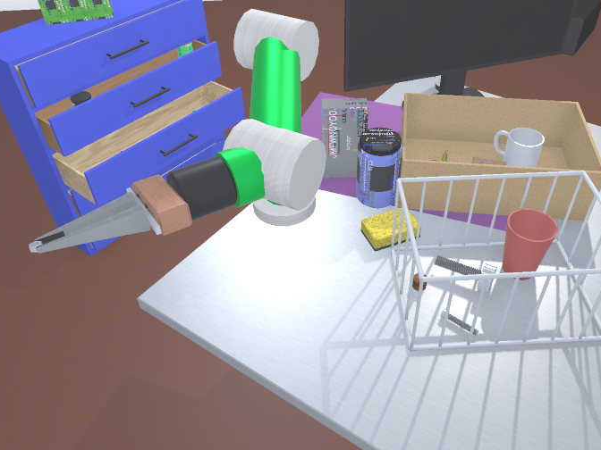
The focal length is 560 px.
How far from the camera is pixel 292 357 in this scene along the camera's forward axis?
2.917 ft

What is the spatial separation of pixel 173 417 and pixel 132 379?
0.676ft

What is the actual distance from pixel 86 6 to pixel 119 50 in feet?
0.53

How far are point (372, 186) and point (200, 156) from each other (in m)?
1.50

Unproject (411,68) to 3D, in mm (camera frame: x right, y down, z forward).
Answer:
(258, -364, 1280)

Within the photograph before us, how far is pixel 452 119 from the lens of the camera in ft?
4.15

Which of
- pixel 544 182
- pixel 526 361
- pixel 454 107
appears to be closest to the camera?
pixel 526 361

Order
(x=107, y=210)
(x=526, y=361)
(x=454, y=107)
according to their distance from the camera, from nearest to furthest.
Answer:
1. (x=107, y=210)
2. (x=526, y=361)
3. (x=454, y=107)

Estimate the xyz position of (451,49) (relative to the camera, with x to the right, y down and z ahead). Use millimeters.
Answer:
(350, -408, 1276)

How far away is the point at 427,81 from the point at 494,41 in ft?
0.83

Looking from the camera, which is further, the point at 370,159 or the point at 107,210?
the point at 370,159

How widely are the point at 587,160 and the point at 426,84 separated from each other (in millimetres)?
542

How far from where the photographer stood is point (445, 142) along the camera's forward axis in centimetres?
130.0

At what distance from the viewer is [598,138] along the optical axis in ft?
4.24

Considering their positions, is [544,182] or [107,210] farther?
[544,182]

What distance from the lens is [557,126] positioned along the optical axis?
48.55 inches

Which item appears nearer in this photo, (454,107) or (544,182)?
(544,182)

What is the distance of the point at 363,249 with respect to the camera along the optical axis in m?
1.06

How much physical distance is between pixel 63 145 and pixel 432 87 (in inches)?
46.87

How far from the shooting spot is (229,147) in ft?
2.40

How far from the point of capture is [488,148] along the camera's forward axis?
1.27 meters

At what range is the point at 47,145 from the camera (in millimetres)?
1909

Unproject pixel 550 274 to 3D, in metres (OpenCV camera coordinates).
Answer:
(0.351, 0.070, 0.764)
